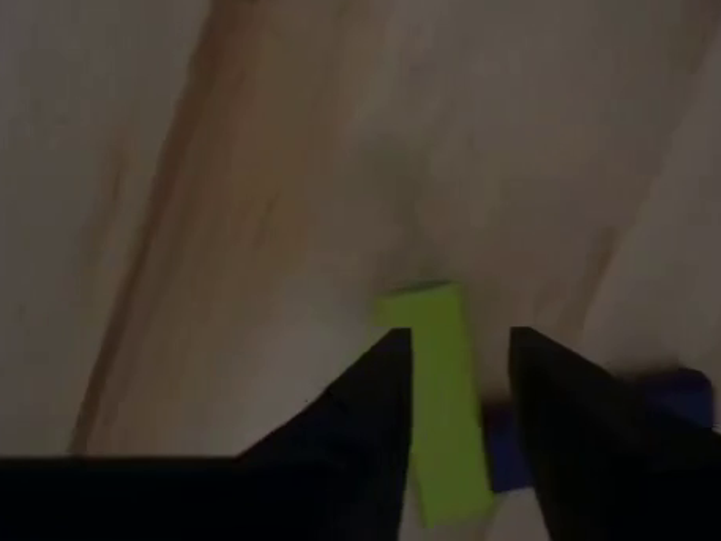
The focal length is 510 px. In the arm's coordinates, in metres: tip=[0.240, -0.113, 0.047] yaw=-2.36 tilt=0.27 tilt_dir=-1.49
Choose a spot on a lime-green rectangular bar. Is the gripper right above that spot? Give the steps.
Lime-green rectangular bar: at (434, 398)
Going straight down, the gripper lands at: (427, 312)
Gap right in the image ≈ 0.002 m
Gap up in the image ≈ -0.026 m
Image right, in the arm's axes = (cos(yaw), sin(yaw)) = (cos(-2.36), sin(-2.36)) = (-0.710, -0.704)
Image up, in the arm's axes = (-sin(yaw), cos(yaw)) = (0.704, -0.710)
Move = gap right * image right + gap up * image up = 0.002 * (-0.710, -0.704) + (-0.026) * (0.704, -0.710) = (-0.020, 0.017) m
Goal = tip + move = (0.240, -0.113) + (-0.020, 0.017) = (0.220, -0.096) m
Length of the move = sqrt((-0.020)^2 + 0.017^2) = 0.026 m
Lined up (within 0.02 m)? 0.026 >= 0.02, so no
